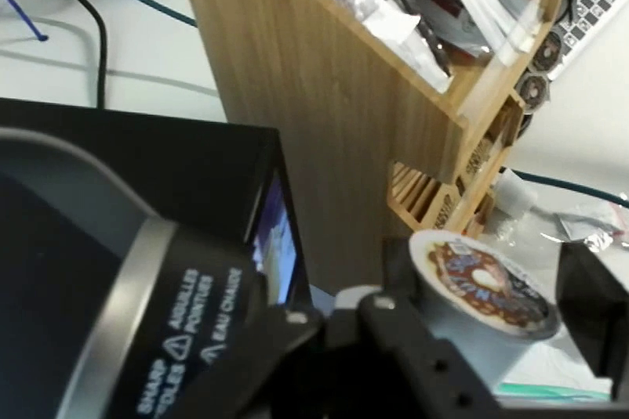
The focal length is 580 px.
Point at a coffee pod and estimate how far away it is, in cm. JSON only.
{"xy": [486, 310], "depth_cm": 14.9}
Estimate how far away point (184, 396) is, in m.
0.10
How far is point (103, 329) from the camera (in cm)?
13.6
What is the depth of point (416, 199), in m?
0.44
